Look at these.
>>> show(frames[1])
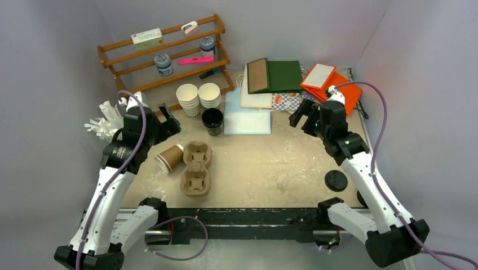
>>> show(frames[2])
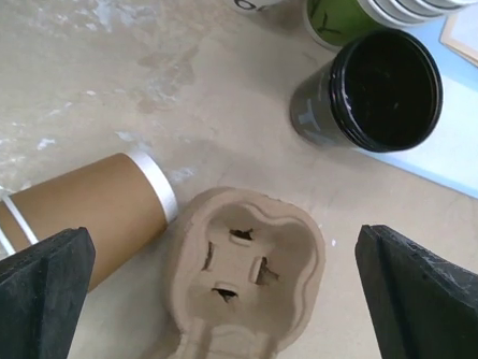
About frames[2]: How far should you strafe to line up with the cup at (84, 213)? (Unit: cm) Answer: Estimate: 9.4 cm to the left.
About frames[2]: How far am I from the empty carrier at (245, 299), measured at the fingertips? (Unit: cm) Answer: Around 22.0 cm, I'd say.
